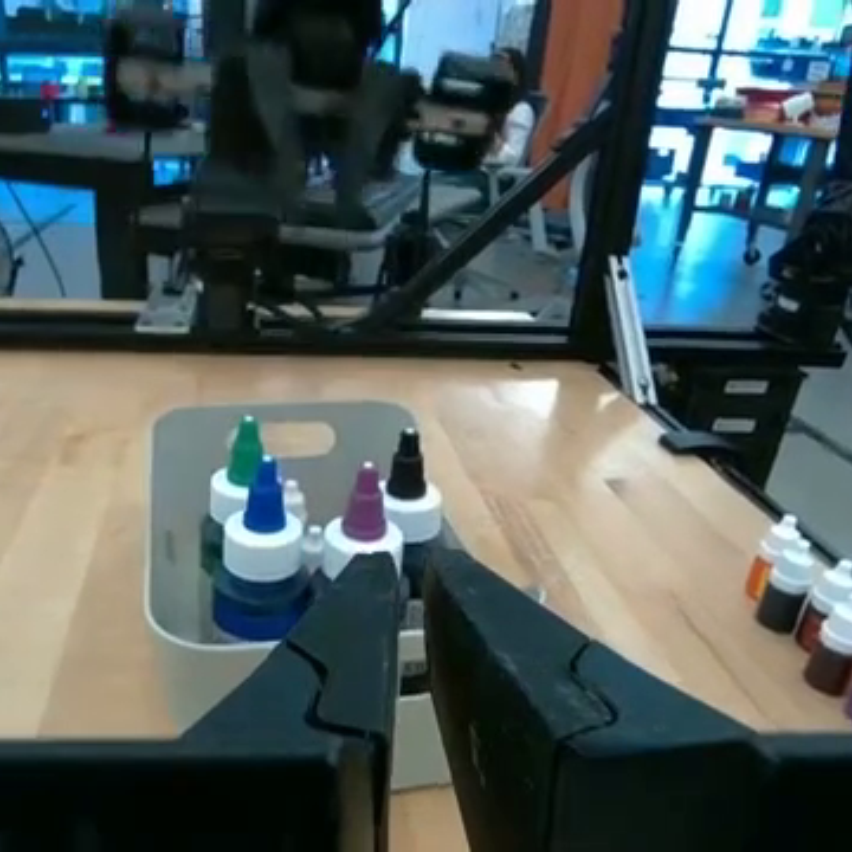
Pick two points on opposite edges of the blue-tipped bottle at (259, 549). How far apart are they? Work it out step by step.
Actual size ≈ 2.5 cm
Edge pixels: (223, 549), (299, 549)
Size in pixels = 299 − 223 = 76 px
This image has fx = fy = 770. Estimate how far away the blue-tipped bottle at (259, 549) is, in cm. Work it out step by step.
Depth = focal length × actual size ÷ size in pixels = 770 × 2.5 ÷ 76 = 25.3 cm
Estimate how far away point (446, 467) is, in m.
0.540
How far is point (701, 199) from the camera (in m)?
4.458
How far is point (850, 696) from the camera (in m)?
0.337
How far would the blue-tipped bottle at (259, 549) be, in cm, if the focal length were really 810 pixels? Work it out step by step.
Depth = focal length × actual size ÷ size in pixels = 810 × 2.5 ÷ 76 = 26.6 cm
